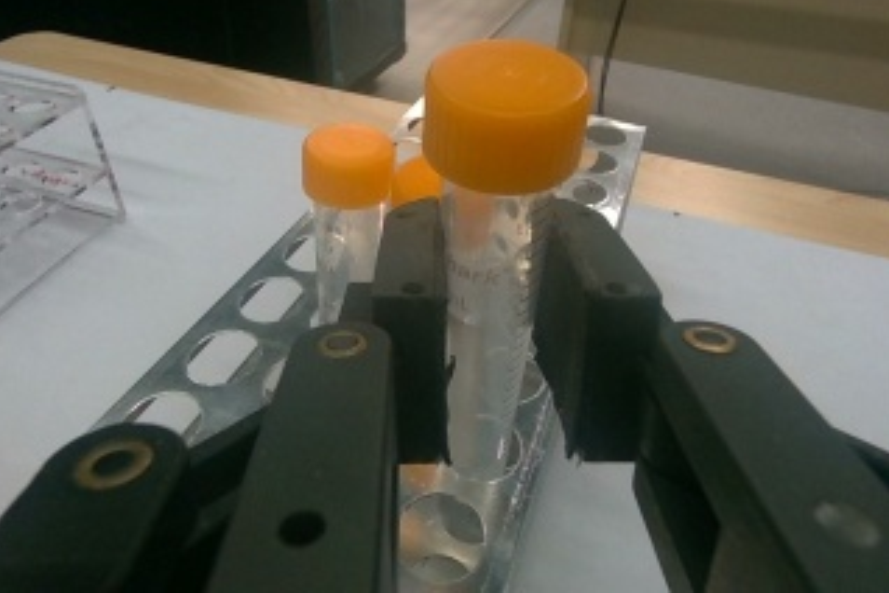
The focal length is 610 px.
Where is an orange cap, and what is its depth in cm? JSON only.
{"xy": [507, 85], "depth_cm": 6.8}
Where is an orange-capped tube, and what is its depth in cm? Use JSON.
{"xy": [345, 149], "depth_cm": 13.5}
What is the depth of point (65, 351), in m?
0.253
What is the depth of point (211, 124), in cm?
40.6
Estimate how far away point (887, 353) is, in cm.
27.4
